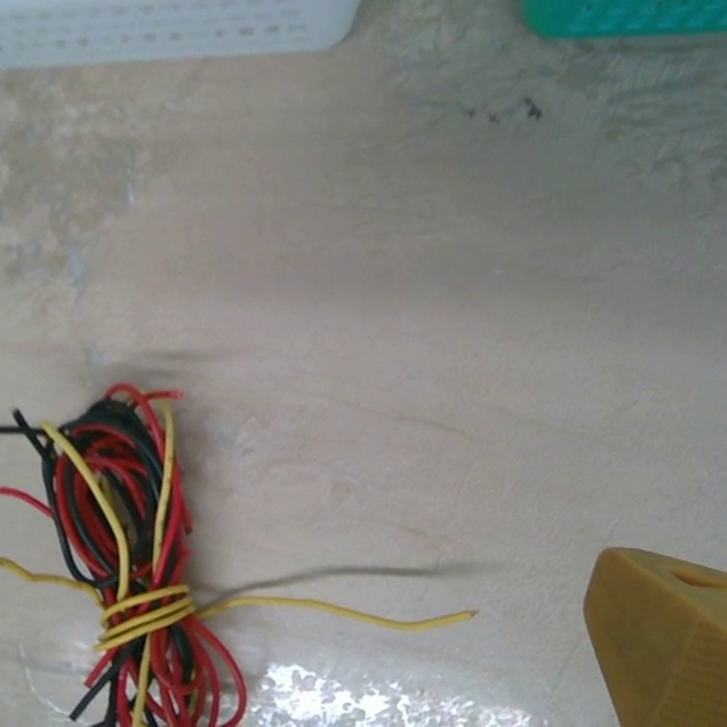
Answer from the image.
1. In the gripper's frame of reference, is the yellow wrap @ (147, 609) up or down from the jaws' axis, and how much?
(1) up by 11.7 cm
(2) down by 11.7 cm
(2)
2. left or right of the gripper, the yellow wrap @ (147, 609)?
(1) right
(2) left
(2)
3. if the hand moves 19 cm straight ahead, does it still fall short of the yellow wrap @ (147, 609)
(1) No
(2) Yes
(1)
